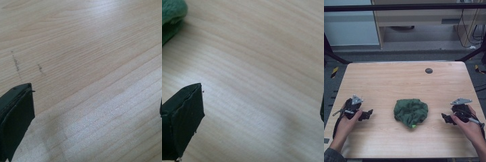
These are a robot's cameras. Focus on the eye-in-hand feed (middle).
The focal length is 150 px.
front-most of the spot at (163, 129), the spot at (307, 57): The spot at (163, 129)
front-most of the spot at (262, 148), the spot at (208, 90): The spot at (262, 148)
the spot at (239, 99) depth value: 0.133 m
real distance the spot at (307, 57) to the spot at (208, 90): 0.105 m
